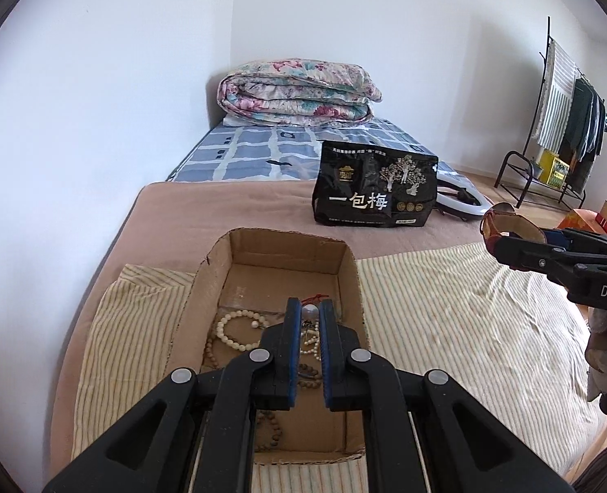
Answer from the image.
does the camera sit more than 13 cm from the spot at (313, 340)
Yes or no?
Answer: yes
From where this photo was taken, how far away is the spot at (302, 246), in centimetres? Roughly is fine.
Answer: around 33 cm
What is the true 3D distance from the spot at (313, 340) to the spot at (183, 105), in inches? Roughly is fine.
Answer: around 31 in
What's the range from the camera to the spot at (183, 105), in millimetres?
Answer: around 661 mm
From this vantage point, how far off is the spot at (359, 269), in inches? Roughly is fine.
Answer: around 15 in
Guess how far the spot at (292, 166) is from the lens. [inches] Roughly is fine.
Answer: around 26 in
